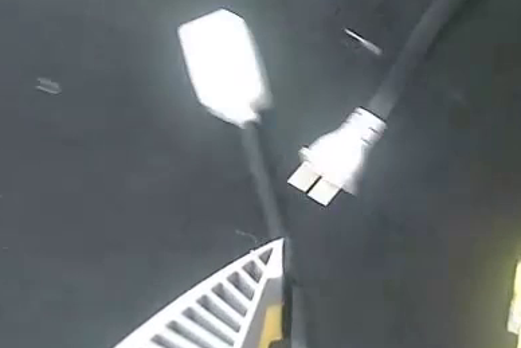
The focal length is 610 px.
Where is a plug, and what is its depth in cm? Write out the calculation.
Location: (332, 163)
Opposite edges: (313, 199), (356, 109)
Apparent span = √((356 − 313)² + (199 − 109)²) = 100 px
Actual span ≈ 4.8 cm
Depth = focal length × actual span / apparent span = 610 × 4.8 / 100 = 29.3 cm
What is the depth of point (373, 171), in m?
0.292
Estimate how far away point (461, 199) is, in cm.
27.8
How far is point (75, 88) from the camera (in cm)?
34.8
